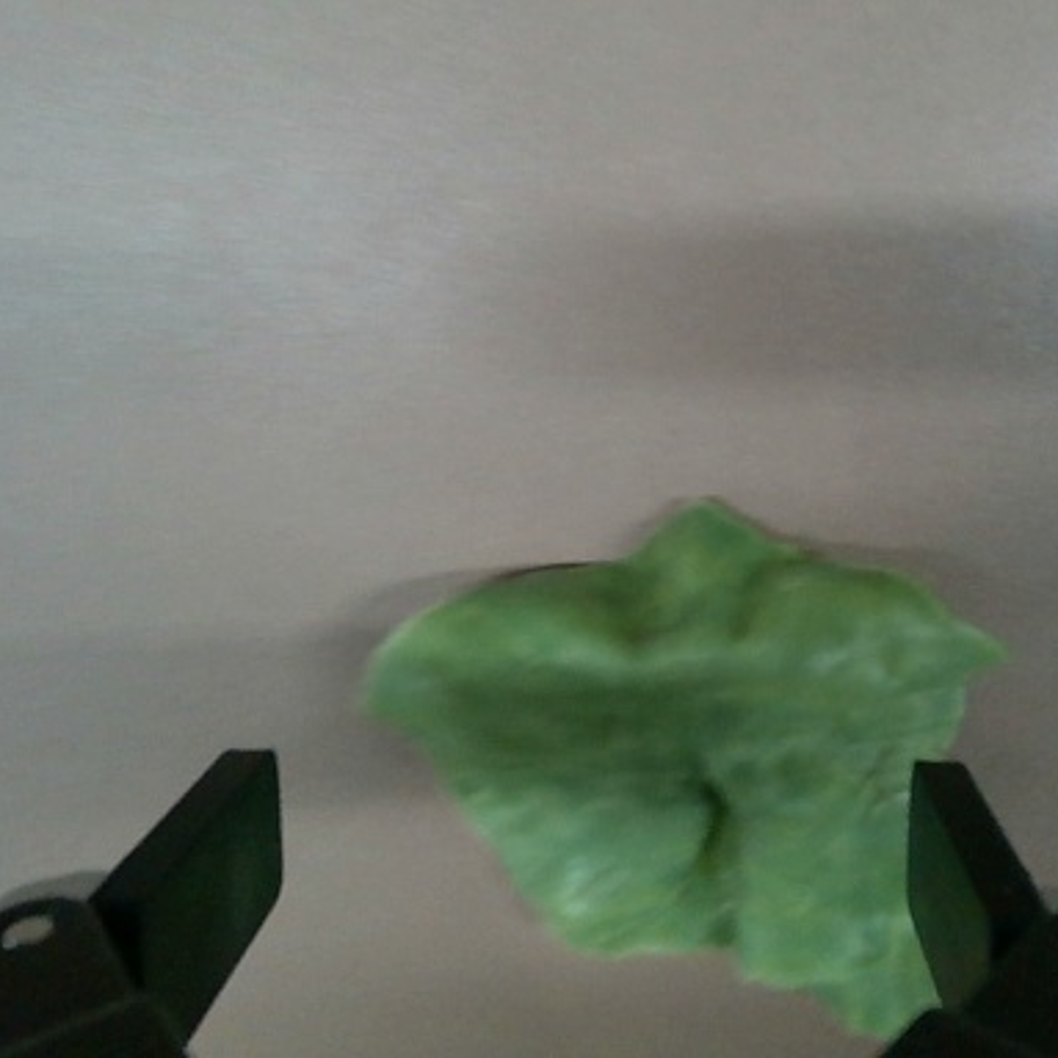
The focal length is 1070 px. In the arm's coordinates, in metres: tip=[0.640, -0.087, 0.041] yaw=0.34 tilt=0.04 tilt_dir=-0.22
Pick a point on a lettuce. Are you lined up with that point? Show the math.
Lettuce: pixel (697, 769)
Where the gripper would land: (603, 715)
Error right in the image ≈ 0.017 m
Error up in the image ≈ -0.014 m
Image right, in the arm's axes = (cos(yaw), sin(yaw)) = (cos(0.34), sin(0.34)) = (0.943, 0.333)
Image up, in the arm's axes = (-sin(yaw), cos(yaw)) = (-0.333, 0.943)
Move = error right × image right + error up × image up = 0.017 × (0.943, 0.333) + (-0.014) × (-0.333, 0.943) = (0.021, -0.008) m
Goal = tip + move = (0.640, -0.087) + (0.021, -0.008) = (0.661, -0.095) m
Length of the move = √(0.021² + (-0.008)²) = 0.022 m
Lined up (within 0.02 m)? 0.022 ≥ 0.02, so no
